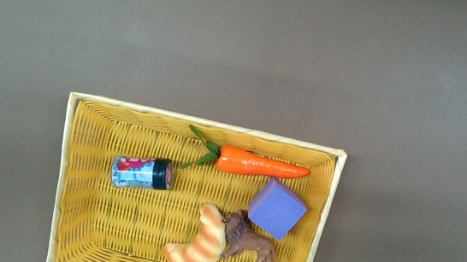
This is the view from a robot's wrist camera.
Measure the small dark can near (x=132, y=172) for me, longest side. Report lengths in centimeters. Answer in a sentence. Judging from the image, the small dark can near (x=132, y=172) is about 8.5 cm long.
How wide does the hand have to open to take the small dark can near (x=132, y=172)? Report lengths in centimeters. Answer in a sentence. The width across the small dark can near (x=132, y=172) works out to 4.1 cm.
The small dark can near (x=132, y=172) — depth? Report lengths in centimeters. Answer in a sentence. From the viewpoint of this photo, the small dark can near (x=132, y=172) is 47.3 cm away.
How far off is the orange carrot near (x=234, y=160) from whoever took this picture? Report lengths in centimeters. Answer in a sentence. Along the camera's viewing axis, the orange carrot near (x=234, y=160) is 48.7 cm out.
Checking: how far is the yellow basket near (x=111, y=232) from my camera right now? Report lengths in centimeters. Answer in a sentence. The yellow basket near (x=111, y=232) appears at a camera distance of 53.6 cm.
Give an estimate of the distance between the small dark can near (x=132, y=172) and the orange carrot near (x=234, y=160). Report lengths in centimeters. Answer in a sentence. The Euclidean distance from the small dark can near (x=132, y=172) to the orange carrot near (x=234, y=160) measures 14.8 cm.
